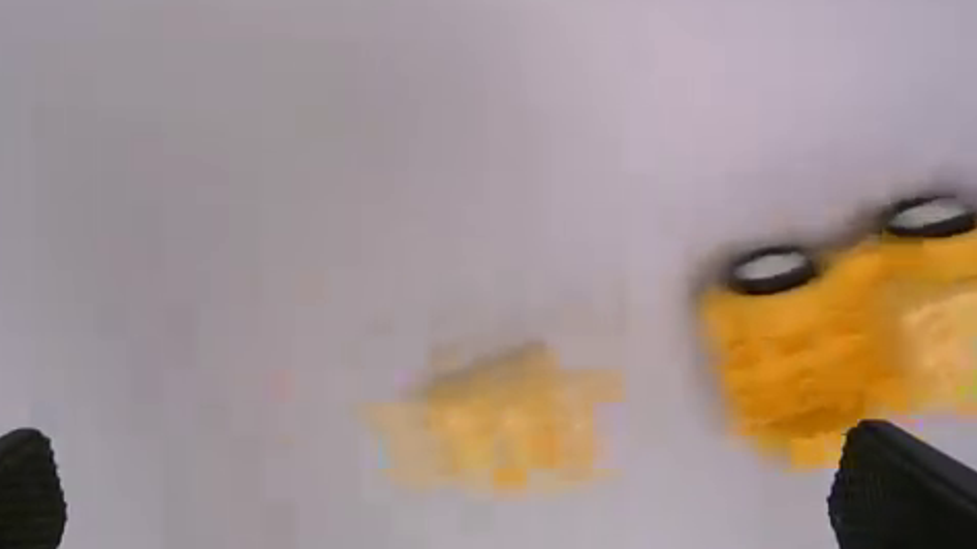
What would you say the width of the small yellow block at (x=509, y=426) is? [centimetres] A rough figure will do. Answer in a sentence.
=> The true width of the small yellow block at (x=509, y=426) is 5 cm.
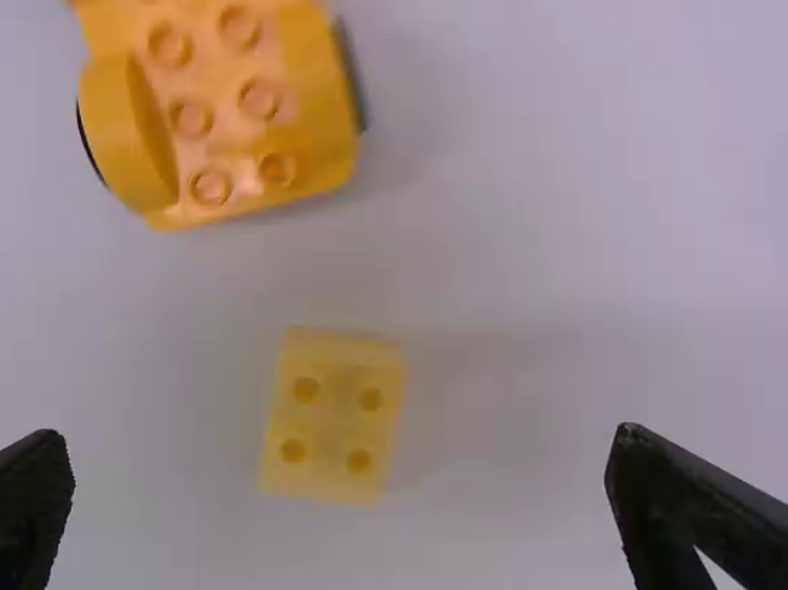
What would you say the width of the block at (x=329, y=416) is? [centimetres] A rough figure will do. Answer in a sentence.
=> The true width of the block at (x=329, y=416) is 3 cm.
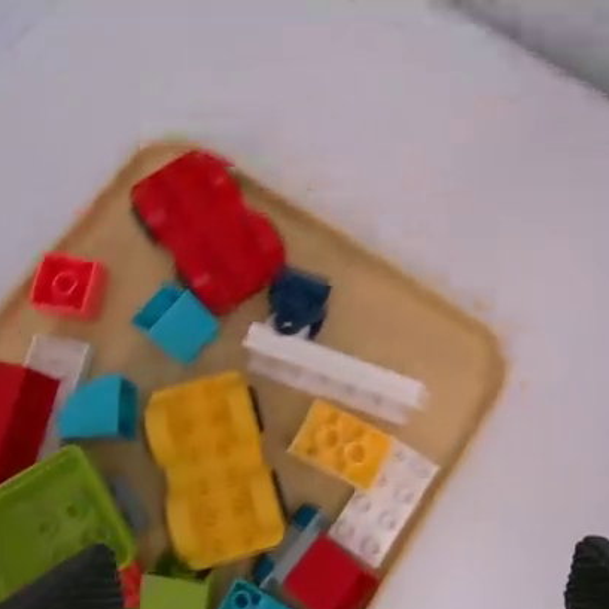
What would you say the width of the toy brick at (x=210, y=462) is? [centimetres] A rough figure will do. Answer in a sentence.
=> The true width of the toy brick at (x=210, y=462) is 5 cm.
